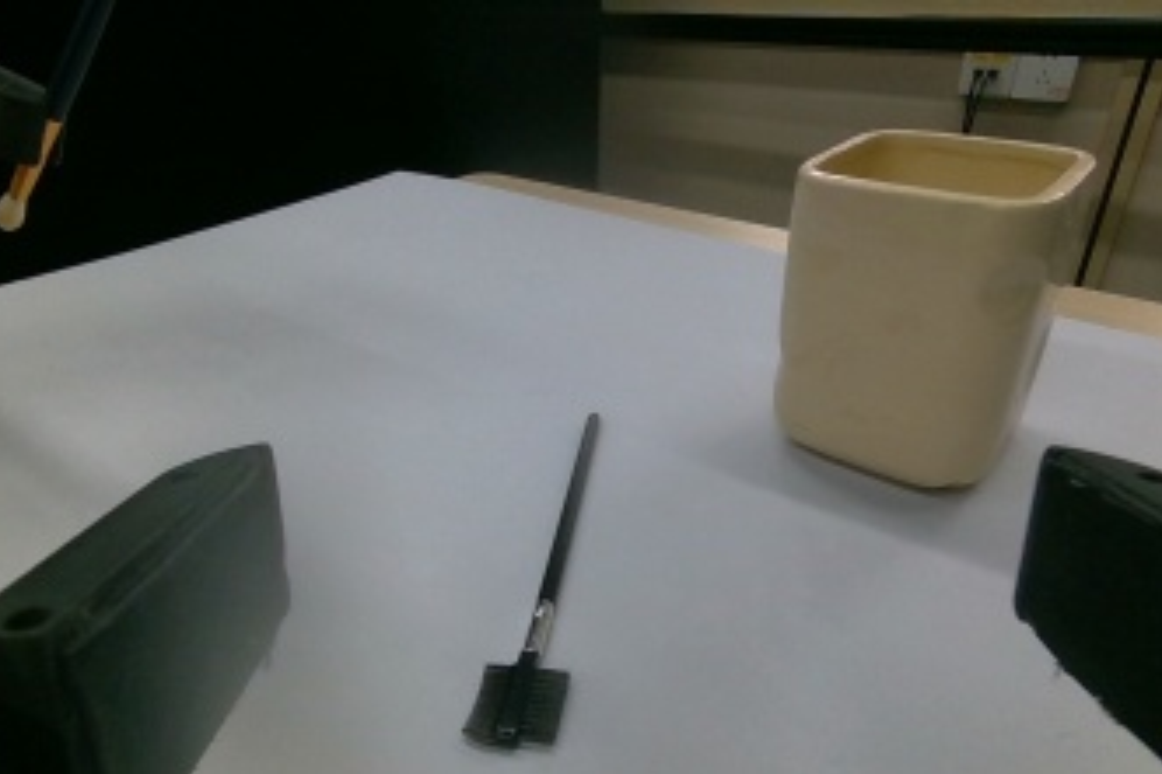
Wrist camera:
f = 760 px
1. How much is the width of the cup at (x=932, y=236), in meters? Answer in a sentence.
For the cup at (x=932, y=236), the width is 0.086 meters.
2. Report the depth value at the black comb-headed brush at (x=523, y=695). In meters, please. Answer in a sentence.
In camera coordinates, the black comb-headed brush at (x=523, y=695) has a depth of 0.210 meters.
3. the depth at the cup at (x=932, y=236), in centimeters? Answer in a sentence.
The estimated depth of the cup at (x=932, y=236) from the camera is 23.0 centimeters.
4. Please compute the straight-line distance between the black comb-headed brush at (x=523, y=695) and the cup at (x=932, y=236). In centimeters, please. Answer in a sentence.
Between the black comb-headed brush at (x=523, y=695) and the cup at (x=932, y=236), the distance is 18.2 centimeters.
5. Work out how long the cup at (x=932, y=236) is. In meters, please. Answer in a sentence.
Tip to tip, the cup at (x=932, y=236) measures about 0.134 meters.
